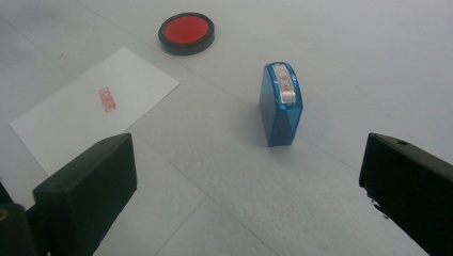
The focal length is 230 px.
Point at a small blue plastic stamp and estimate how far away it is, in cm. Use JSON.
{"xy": [280, 98], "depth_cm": 16.5}
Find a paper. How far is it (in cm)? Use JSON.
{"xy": [96, 107], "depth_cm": 24.4}
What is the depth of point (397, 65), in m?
0.24
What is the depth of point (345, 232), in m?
0.17
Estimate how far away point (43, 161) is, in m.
0.21
